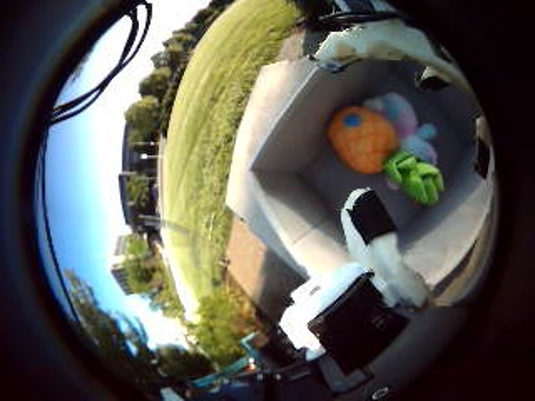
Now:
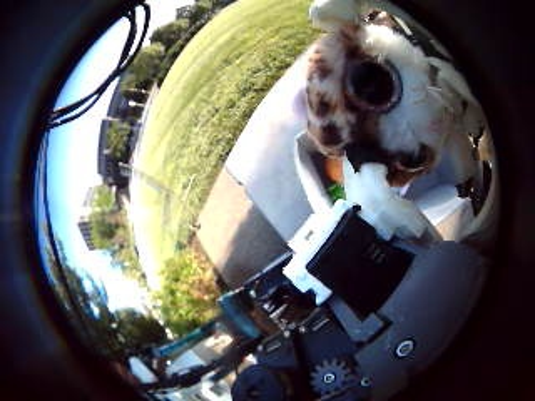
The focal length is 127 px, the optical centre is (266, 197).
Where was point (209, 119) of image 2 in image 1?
[214, 158]
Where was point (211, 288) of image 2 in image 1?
[251, 320]
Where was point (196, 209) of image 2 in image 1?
[222, 245]
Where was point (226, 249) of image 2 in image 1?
[258, 281]
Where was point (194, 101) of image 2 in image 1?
[198, 143]
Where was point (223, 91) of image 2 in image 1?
[218, 128]
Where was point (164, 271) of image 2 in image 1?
[201, 309]
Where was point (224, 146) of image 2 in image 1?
hidden
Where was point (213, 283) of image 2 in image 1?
[252, 315]
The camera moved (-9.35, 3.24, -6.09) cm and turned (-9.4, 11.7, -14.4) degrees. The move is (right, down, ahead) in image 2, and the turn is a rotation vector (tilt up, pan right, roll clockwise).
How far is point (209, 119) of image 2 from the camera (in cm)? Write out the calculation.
Match in image 1: (214, 158)
Lens distortion: too large to triangulate
Depth by eye ~ 149.7 cm
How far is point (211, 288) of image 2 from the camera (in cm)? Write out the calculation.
Match in image 1: (251, 320)
Lens distortion: too large to triangulate
Depth by eye ~ 153.9 cm
